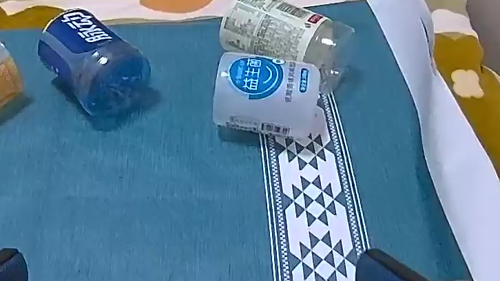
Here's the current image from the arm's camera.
What distance is the blue round label from the camera at?
Relative to the camera, the blue round label sits at a depth of 36.8 centimeters.

Estimate the blue round label's real width, not how big it looks in the image.
To fit around the blue round label, the fingers should spread 3.8 centimeters.

Could you work out the distance between the teal cloth seen at x=139, y=226 and the blue round label seen at x=254, y=76?
The direct distance between the teal cloth seen at x=139, y=226 and the blue round label seen at x=254, y=76 works out to 13.4 centimeters.

Let me know the depth of the teal cloth.
The photo places the teal cloth at a depth of 35.5 centimeters.

